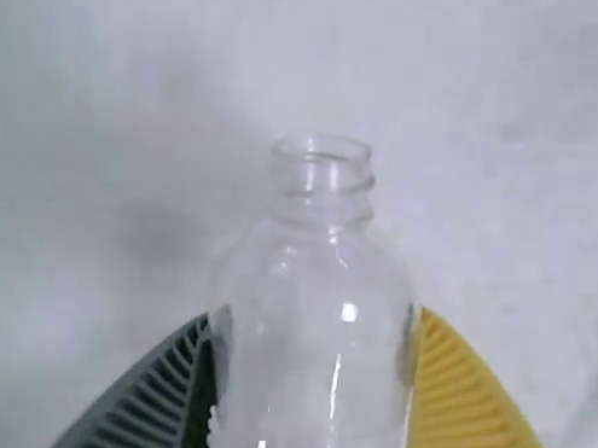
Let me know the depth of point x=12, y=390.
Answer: 16.1 centimetres or so.
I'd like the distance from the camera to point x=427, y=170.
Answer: It's roughly 15.5 centimetres from the lens.
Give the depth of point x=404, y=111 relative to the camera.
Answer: About 15.3 centimetres.
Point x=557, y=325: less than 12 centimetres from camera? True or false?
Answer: False
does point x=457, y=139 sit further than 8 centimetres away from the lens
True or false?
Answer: True
